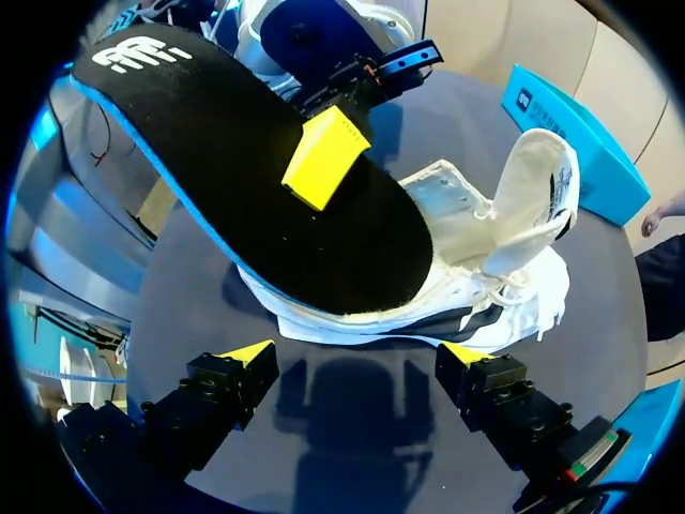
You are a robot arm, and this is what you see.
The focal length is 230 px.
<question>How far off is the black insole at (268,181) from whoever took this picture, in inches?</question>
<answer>Its depth is about 2.9 inches.</answer>
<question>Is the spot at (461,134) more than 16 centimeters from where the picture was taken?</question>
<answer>yes</answer>
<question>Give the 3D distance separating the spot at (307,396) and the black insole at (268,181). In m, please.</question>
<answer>Estimated: 0.169 meters.</answer>
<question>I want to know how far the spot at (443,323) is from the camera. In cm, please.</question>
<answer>13.1 centimeters, roughly.</answer>
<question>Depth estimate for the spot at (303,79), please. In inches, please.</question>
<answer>Estimated at 4.6 inches.</answer>
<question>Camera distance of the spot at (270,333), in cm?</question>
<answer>Close to 18.7 centimeters.</answer>
